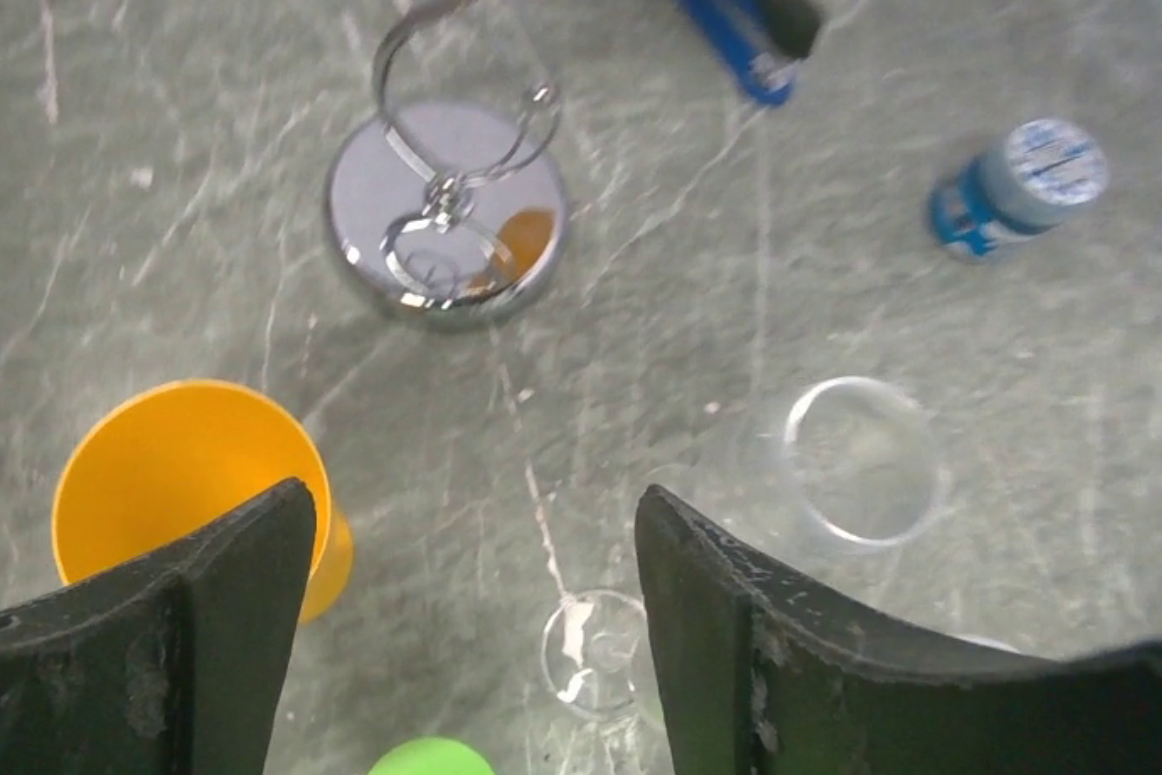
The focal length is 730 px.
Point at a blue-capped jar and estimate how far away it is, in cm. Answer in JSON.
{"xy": [1033, 181], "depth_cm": 42.0}
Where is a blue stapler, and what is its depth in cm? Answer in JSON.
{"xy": [760, 32], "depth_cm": 46.9}
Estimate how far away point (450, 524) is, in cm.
39.3
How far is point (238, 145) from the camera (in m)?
0.438
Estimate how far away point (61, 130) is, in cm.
42.6
